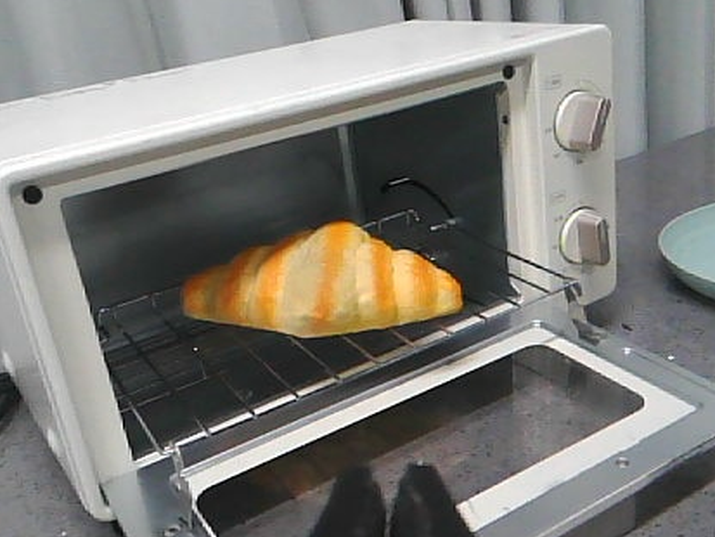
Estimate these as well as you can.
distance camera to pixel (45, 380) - 0.389 meters.
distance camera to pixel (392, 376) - 0.473 meters.
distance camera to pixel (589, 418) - 0.473 meters.
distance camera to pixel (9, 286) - 0.385 meters.
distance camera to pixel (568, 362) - 0.484 meters.
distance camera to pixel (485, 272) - 0.539 meters.
